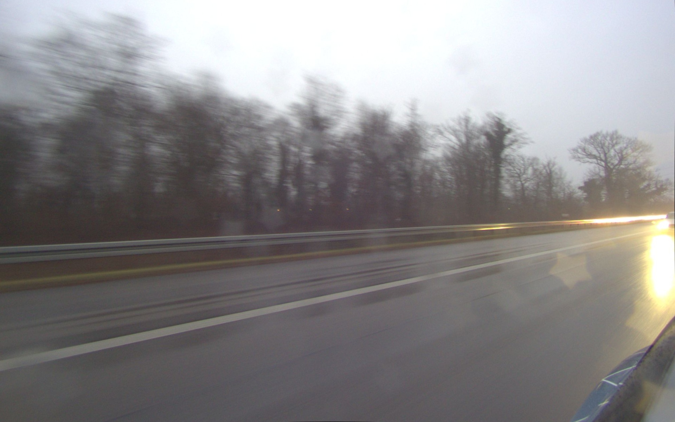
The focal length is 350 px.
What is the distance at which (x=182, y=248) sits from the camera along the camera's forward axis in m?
8.65

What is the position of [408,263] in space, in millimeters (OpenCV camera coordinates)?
(2070, 1492, 9575)

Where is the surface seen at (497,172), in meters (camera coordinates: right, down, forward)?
(27.61, -5.60, 58.56)

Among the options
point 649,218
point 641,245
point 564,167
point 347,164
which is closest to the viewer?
point 641,245

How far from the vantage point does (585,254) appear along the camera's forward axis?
11.7 metres

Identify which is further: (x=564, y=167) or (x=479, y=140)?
(x=564, y=167)

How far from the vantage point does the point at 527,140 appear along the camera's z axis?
2202 inches

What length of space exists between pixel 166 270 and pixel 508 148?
60380mm

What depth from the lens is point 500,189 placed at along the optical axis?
191ft

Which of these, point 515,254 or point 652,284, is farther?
point 515,254

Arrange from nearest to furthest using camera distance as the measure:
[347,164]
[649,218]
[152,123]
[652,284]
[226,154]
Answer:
[652,284], [152,123], [226,154], [347,164], [649,218]

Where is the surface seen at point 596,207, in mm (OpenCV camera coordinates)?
(57145, 150, 75784)

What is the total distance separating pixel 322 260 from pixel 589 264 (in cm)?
733

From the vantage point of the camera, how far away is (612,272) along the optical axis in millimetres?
8492

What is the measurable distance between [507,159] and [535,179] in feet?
75.3

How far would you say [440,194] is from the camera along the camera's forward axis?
53.1 metres

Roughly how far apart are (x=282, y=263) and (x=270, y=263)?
32 cm

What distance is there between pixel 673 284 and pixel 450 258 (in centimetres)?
488

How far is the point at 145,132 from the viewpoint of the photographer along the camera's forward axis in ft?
83.4

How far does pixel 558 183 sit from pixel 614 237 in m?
57.2

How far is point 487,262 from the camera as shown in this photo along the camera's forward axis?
9.92 metres

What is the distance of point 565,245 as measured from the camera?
47.1 feet
